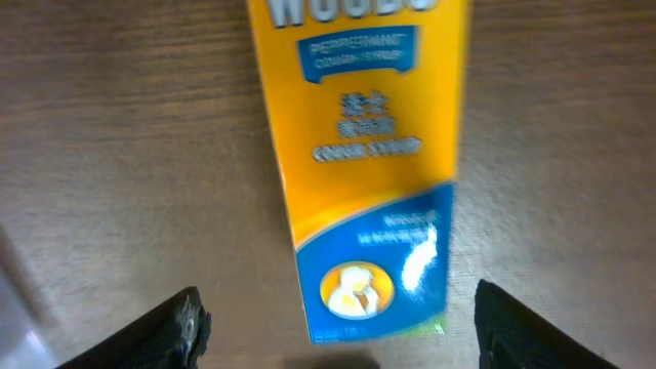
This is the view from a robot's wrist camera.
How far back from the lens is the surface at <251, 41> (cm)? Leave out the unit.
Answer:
12.6
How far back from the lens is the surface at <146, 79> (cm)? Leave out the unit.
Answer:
13.2
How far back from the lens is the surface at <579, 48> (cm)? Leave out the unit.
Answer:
12.7
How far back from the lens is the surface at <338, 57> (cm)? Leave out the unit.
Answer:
8.9
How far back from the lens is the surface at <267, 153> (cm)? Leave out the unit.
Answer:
14.5
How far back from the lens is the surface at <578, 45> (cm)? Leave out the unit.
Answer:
12.7
